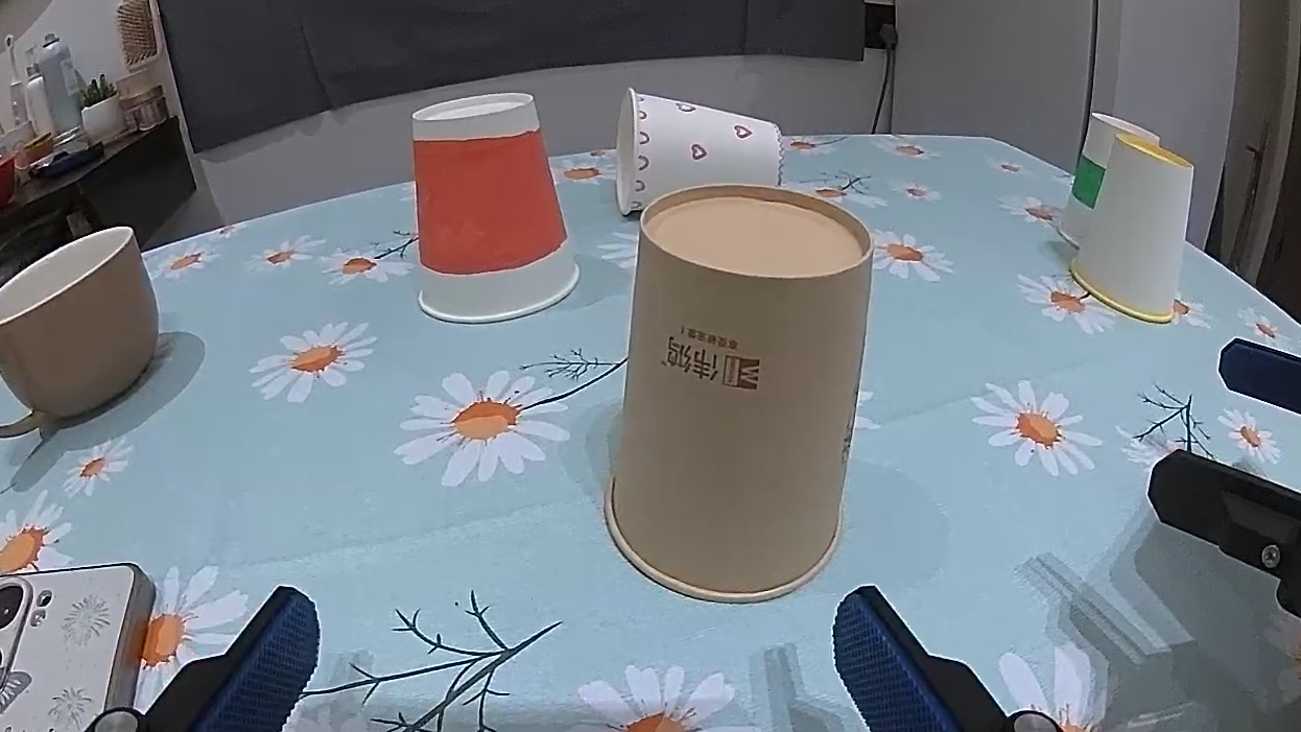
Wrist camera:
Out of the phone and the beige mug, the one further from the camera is the beige mug.
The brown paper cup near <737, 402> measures 5.4 centimetres across.
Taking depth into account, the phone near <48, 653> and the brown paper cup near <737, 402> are 20.4 centimetres apart.
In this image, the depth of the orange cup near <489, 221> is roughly 26.0 centimetres.
